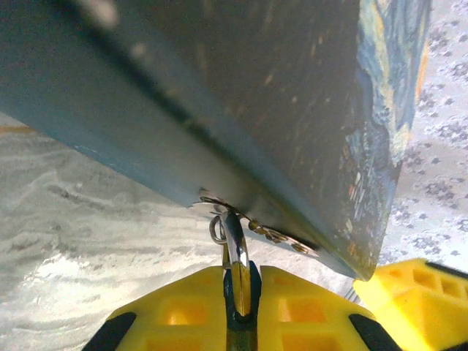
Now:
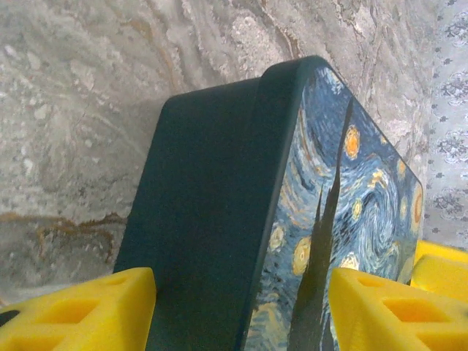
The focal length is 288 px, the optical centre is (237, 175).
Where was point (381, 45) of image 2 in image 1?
out of view
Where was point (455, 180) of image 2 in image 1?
[418, 134]
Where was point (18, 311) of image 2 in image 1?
on the gripper
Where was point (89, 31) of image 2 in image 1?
out of view
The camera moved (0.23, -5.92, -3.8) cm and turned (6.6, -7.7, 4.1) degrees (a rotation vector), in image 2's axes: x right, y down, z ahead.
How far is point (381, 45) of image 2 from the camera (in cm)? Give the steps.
Match in image 1: out of view, so can't triangulate
Estimated depth ≈ 33.3 cm
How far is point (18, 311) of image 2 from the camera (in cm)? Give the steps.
Match in image 1: it moves with the camera, so can't triangulate
Estimated depth ≈ 6.4 cm
